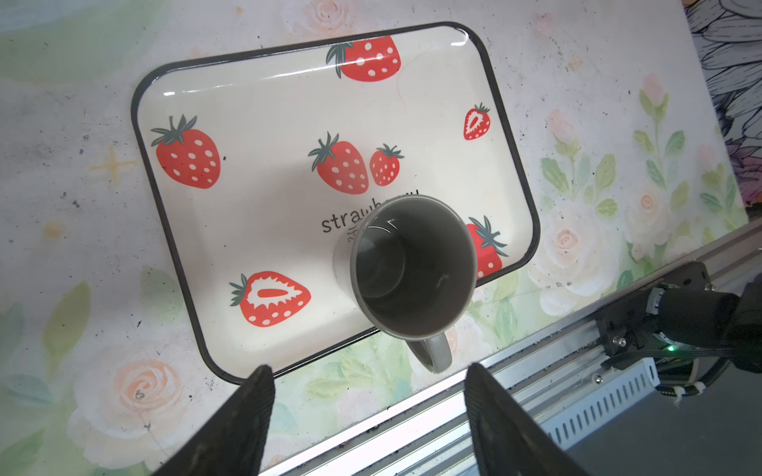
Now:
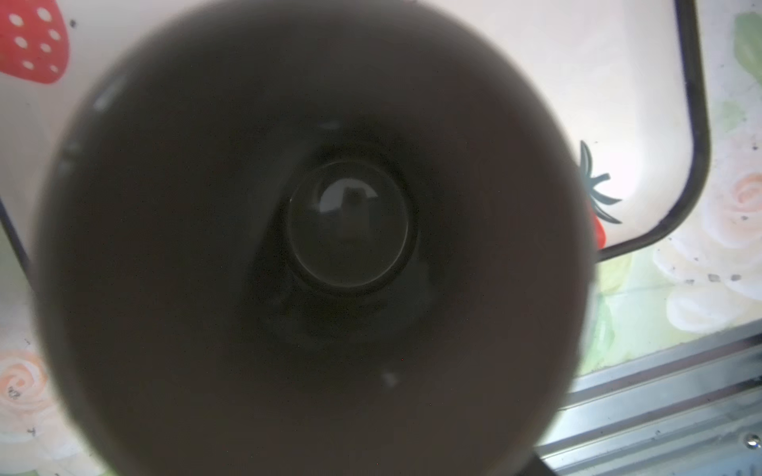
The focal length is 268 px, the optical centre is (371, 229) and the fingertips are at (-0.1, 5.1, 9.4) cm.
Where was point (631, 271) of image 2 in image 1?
[519, 283]
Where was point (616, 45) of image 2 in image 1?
[492, 171]
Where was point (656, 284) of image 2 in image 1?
[532, 289]
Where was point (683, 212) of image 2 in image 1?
[533, 249]
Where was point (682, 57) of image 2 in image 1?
[519, 178]
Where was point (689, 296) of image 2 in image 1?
[550, 295]
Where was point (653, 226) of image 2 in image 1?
[522, 257]
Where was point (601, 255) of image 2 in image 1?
[501, 273]
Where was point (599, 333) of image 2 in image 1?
[509, 320]
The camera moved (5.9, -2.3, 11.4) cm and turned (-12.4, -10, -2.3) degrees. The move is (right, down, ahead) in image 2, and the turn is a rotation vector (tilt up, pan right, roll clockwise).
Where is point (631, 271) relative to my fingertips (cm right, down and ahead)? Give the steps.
Match in image 1: (519, 283)
Lens distortion: small
With the camera's turn undone = (519, 283) rotated by (12.4, 10, 2.3) degrees = (581, 235)
Disparity in x = 581 - 631 = -50 px
Pixels from centre = 581 - 371 = 210 px
Depth = (focal length * move right - pixels from centre * move ahead) / disparity = (268 * 5.9 - 210 * 11.4) / (-50) = (1581.2 - 2394) / (-50) = -812.8 / (-50) = 16.3 cm
Right of the camera ≈ 15.9 cm
Down from the camera ≈ 2.4 cm
Offset = (right, down, depth) - fingertips = (15.9, 2.4, 16.3) - (-0.1, 5.1, 9.4) = (16.0, -2.7, 6.9) cm
Between the fingers? no
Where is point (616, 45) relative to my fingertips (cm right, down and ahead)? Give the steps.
Match in image 1: (492, 171)
Lens distortion: small
With the camera's turn undone = (492, 171) rotated by (12.4, 10, 2.3) degrees = (571, 103)
Disparity in y = 103 - 45 = 58 px
Pixels from centre = 103 - 229 = -126 px
Depth = (focal length * move down - pixels from centre * move ahead) / disparity = (268 * (-2.3) - (-126) * 11.4) / 58 = (-616.4 - (-1436.4)) / 58 = 820 / 58 = 14.1 cm
Right of the camera ≈ 12.9 cm
Down from the camera ≈ -9.0 cm
Offset = (right, down, depth) - fingertips = (12.9, -9.0, 14.1) - (-0.1, 5.1, 9.4) = (13.0, -14.1, 4.7) cm
Between the fingers? no
